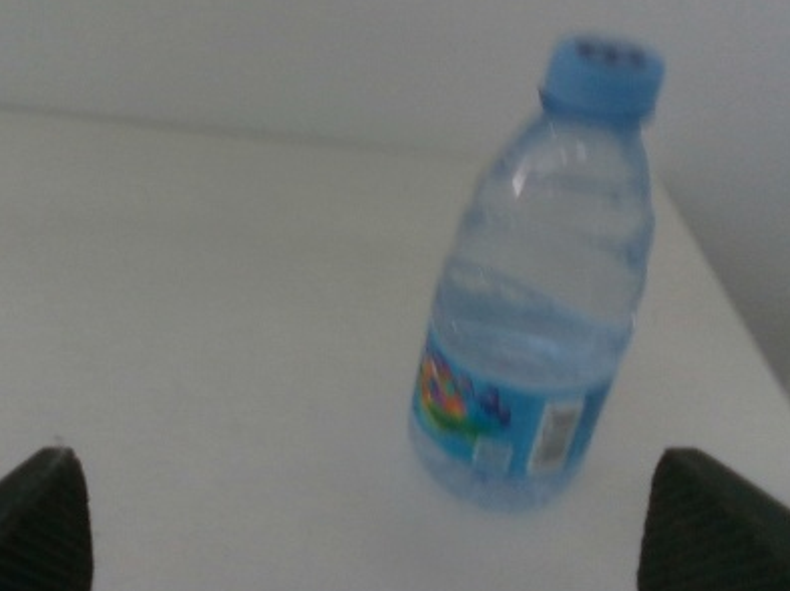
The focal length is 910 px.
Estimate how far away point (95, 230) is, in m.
0.461
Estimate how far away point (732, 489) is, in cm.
10.2
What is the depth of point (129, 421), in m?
0.345
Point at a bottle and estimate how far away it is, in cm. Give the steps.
Pixel: (539, 292)
Endpoints: (471, 498), (623, 41)
Apparent size = sqrt((623 - 471)**2 + (498 - 41)**2) = 482 px
Physical size ~ 15.8 cm
Distance = focal length * physical size / apparent size = 910 * 15.8 / 482 = 29.8 cm
